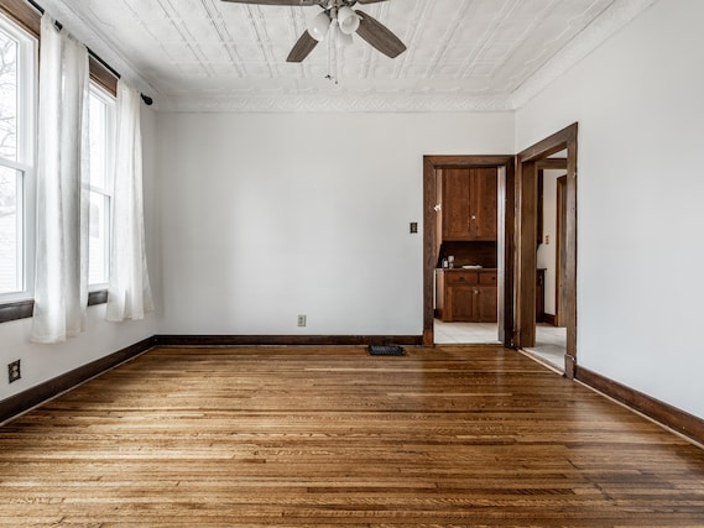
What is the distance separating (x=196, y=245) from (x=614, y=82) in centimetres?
401

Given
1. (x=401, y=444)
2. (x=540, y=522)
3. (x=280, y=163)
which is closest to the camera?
(x=540, y=522)

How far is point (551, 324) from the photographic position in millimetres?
5711

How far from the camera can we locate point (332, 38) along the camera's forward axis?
2.82m

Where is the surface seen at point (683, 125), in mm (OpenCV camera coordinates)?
(1875, -786, 2244)

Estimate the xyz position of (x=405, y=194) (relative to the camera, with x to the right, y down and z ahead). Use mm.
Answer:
(583, -772, 4275)

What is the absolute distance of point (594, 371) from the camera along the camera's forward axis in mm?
2989

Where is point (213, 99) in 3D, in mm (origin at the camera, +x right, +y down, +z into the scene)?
(-1523, -1800, 4107)

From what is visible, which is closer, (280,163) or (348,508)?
(348,508)

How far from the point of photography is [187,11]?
2.68m

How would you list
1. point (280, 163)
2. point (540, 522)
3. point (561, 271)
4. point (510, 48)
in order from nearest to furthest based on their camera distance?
point (540, 522) → point (510, 48) → point (280, 163) → point (561, 271)

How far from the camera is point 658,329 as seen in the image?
2.42 metres

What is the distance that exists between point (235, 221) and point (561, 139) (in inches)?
129

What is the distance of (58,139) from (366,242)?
2.84m

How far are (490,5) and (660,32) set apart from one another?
103cm

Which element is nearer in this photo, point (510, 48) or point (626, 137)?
point (626, 137)

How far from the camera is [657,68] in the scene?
2.42 metres

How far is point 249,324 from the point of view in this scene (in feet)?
13.9

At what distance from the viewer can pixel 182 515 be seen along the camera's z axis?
1430 mm

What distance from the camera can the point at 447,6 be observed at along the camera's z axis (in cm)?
268

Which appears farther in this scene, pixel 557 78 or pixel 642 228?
pixel 557 78

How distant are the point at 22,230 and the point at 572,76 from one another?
4296mm

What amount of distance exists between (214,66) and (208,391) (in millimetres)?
2865
